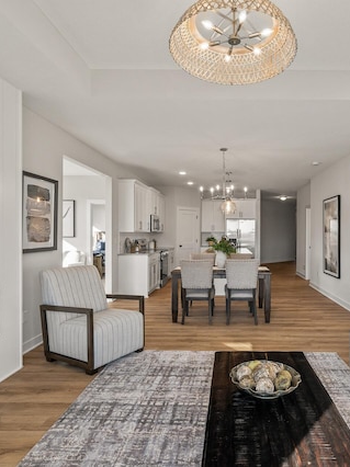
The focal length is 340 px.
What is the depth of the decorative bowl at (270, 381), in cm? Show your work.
Edges: (230, 379), (301, 379)
Real size ≈ 37.9 cm
Size in pixels = 301 - 230 = 71 px
Depth = focal length · real size / size in pixels = 340 · 37.9 / 71 = 181.5 cm
